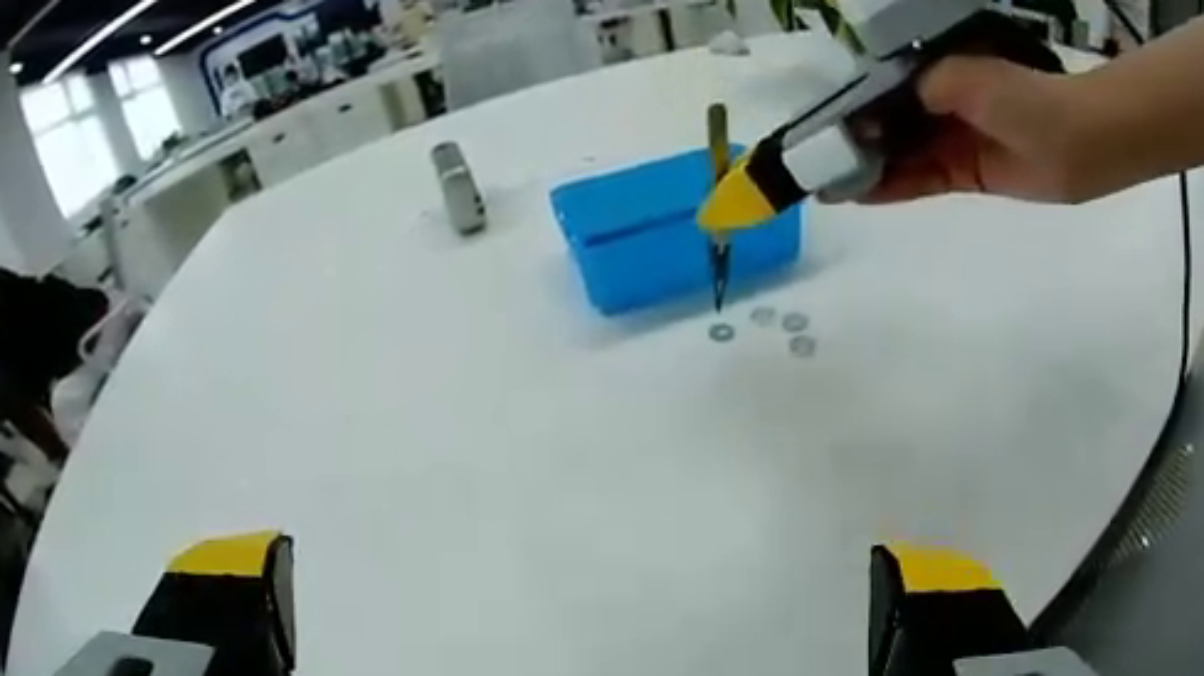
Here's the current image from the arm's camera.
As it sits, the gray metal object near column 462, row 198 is 7.0 cm tall.
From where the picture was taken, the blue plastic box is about 31.8 cm away.
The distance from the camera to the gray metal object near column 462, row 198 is 48.2 cm.
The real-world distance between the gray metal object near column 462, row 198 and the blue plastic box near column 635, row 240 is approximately 22.7 cm.
